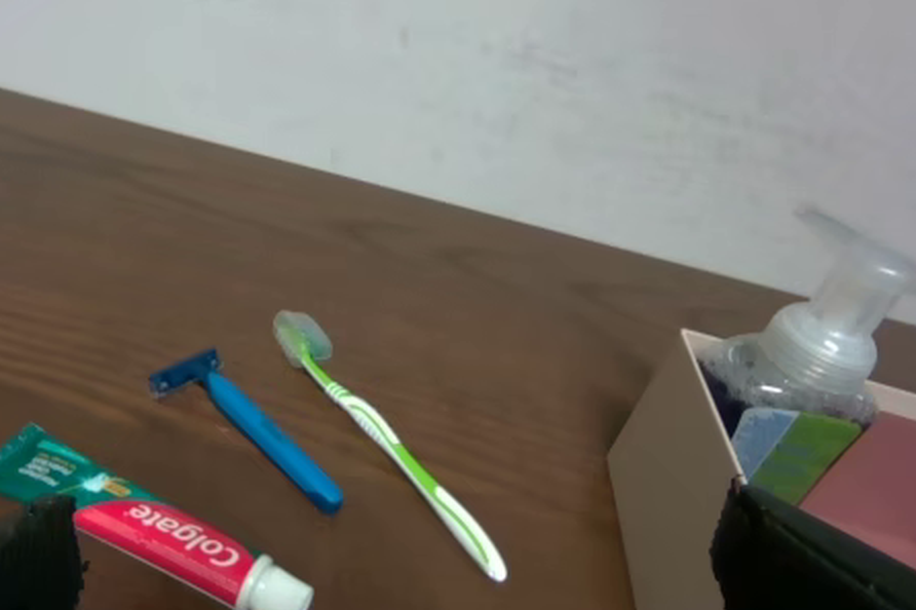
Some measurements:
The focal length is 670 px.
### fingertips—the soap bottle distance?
261 mm

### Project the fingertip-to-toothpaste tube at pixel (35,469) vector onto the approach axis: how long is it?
142 mm

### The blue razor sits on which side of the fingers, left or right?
Left

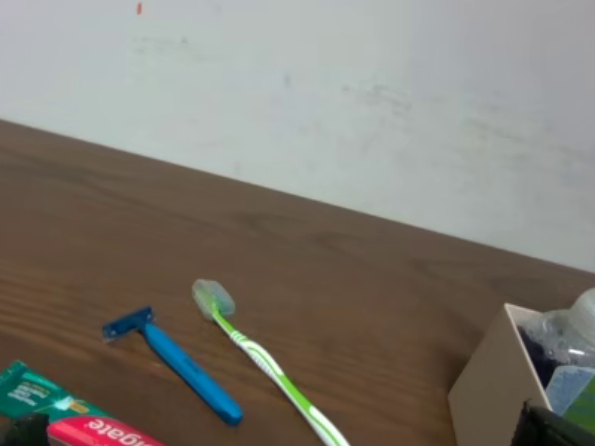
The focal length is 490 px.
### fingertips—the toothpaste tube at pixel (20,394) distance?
233 mm

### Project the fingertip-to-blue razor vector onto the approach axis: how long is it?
222 mm

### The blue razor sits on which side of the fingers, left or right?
Left

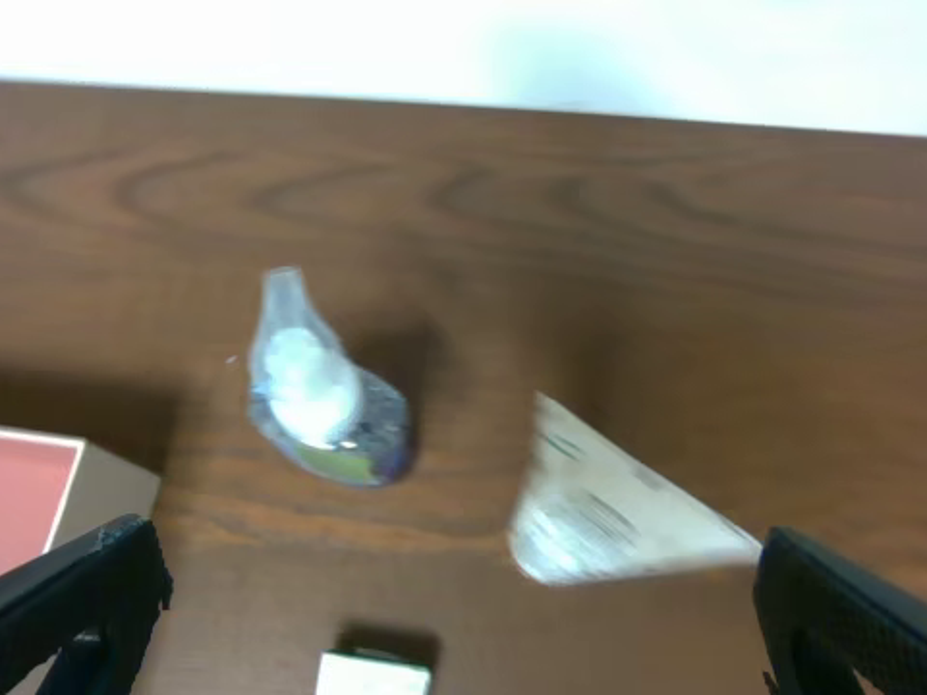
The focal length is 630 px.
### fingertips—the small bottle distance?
191 mm

